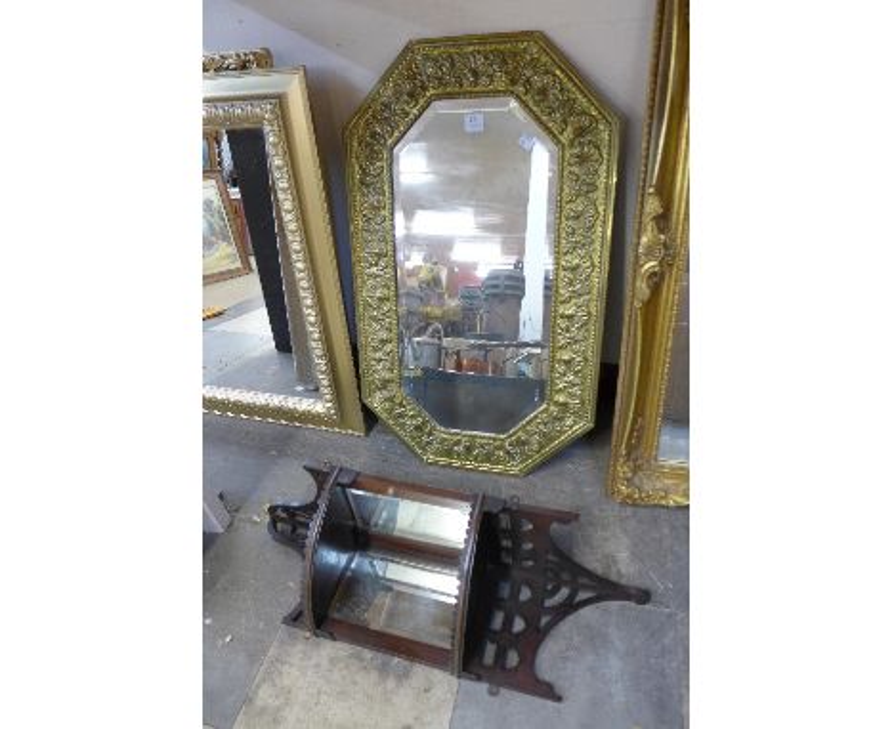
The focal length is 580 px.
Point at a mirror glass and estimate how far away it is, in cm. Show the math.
Position in the image: (474, 262)
Edges: (474, 102), (474, 430)
Apparent size = 430 − 102 = 328 px
Actual size ≈ 63.3 cm
Depth = focal length × actual size ÷ apparent size = 580 × 63.3 ÷ 328 = 111.9 cm
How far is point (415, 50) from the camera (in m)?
1.01
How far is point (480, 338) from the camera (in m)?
1.17
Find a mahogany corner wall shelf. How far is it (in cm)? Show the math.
Position in the image: (436, 575)
Edges: (268, 525), (646, 602)
Apparent size = √((646 − 268)² + (602 − 525)²) = 386 px
Actual size ≈ 66.6 cm
Depth = focal length × actual size ÷ apparent size = 580 × 66.6 ÷ 386 = 100.1 cm
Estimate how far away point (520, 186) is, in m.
1.04
